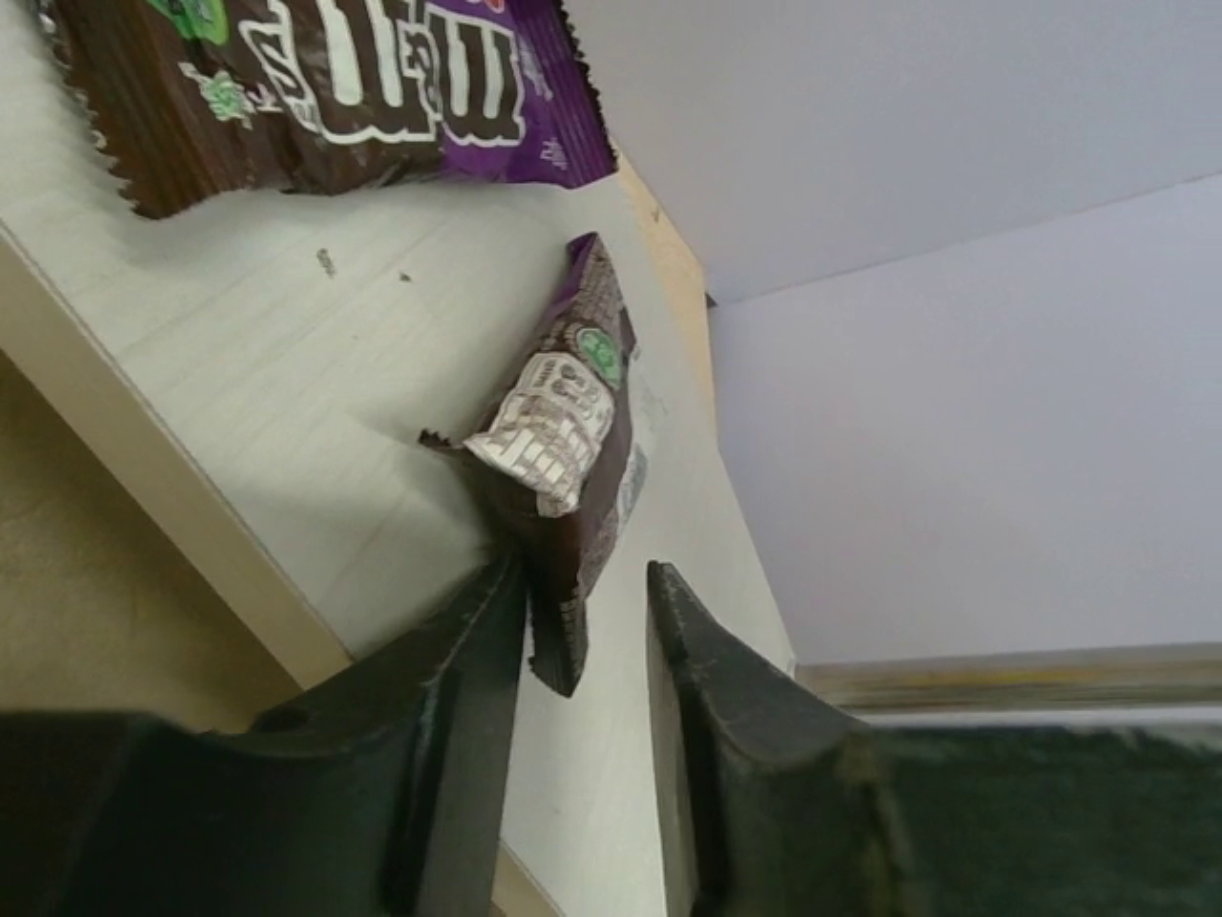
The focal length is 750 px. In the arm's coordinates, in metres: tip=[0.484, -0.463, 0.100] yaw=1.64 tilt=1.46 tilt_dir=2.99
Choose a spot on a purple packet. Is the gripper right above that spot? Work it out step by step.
Purple packet: pixel (214, 96)
Where the gripper would land: (581, 587)
Gap right in the image ~ -0.093 m
Gap up in the image ~ 0.035 m
Image right, in the arm's axes = (cos(yaw), sin(yaw)) = (cos(1.64), sin(1.64)) = (-0.069, 0.998)
Image up, in the arm's axes = (-sin(yaw), cos(yaw)) = (-0.998, -0.069)
Move = gap right * image right + gap up * image up = -0.093 * (-0.069, 0.998) + 0.035 * (-0.998, -0.069) = (-0.029, -0.095) m
Target = tip + move = (0.484, -0.463) + (-0.029, -0.095) = (0.455, -0.558) m
Length of the move = sqrt((-0.029)**2 + (-0.095)**2) = 0.099 m
Lined up (within 0.02 m)? 0.099 >= 0.02, so no
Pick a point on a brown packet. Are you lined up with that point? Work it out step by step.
Brown packet: pixel (558, 463)
Where the gripper would land: (581, 587)
Gap right in the image ~ -0.022 m
Gap up in the image ~ 0.016 m
Image right, in the arm's axes = (cos(yaw), sin(yaw)) = (cos(1.64), sin(1.64)) = (-0.069, 0.998)
Image up, in the arm's axes = (-sin(yaw), cos(yaw)) = (-0.998, -0.069)
Move = gap right * image right + gap up * image up = -0.022 * (-0.069, 0.998) + 0.016 * (-0.998, -0.069) = (-0.014, -0.023) m
Target = tip + move = (0.484, -0.463) + (-0.014, -0.023) = (0.470, -0.486) m
Length of the move = sqrt((-0.014)**2 + (-0.023)**2) = 0.027 m
Lined up (within 0.02 m)? 0.027 >= 0.02, so no
